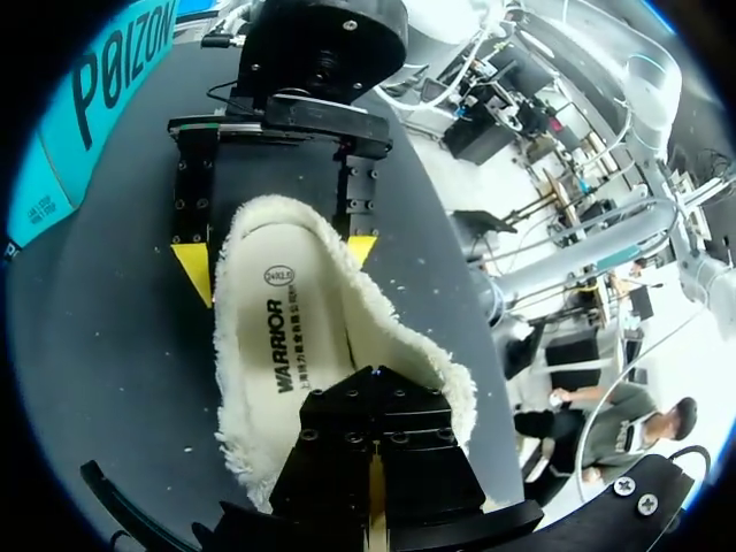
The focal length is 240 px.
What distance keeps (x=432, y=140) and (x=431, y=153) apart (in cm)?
20.8

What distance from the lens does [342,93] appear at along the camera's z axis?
0.350 feet

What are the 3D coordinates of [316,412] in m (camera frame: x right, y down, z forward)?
(-0.020, 0.044, 0.072)

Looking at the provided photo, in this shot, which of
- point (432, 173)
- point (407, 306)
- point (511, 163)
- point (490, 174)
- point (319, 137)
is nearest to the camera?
point (319, 137)

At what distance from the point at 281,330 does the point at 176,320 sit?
72mm

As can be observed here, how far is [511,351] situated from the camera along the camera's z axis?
0.902 meters

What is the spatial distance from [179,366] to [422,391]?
0.453ft

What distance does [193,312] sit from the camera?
0.120m

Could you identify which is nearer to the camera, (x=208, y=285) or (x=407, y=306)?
(x=208, y=285)

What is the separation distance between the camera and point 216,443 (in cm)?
10.1

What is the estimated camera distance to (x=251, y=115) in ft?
0.319

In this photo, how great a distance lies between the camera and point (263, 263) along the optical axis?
13.0 centimetres

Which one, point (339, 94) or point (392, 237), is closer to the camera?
point (339, 94)

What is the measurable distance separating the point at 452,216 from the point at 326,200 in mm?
887

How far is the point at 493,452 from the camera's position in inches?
8.16

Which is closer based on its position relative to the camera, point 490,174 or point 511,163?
point 490,174

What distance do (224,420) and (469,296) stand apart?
24.8 centimetres

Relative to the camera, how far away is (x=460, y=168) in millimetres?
1948

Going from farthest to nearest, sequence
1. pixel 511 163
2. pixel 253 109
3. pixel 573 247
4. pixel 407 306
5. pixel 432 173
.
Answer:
1. pixel 511 163
2. pixel 432 173
3. pixel 573 247
4. pixel 407 306
5. pixel 253 109

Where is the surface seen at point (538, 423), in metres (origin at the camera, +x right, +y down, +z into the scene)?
(0.790, 0.678, 0.829)

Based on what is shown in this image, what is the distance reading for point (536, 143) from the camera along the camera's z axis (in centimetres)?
268.3

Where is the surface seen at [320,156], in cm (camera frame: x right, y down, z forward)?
(-5.3, -12.2, 20.8)

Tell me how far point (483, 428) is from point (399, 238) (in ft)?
0.720
